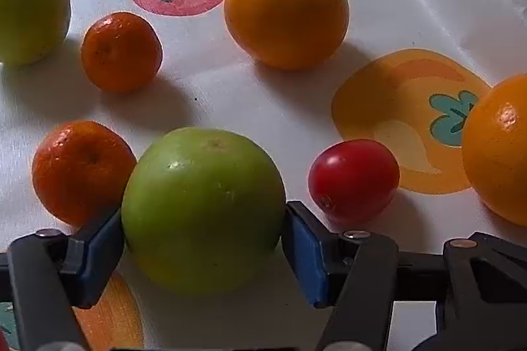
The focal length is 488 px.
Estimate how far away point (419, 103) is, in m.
0.210
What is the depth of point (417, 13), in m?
0.257
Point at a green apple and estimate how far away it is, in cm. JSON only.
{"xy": [202, 206], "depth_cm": 12.4}
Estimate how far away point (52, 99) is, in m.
0.225
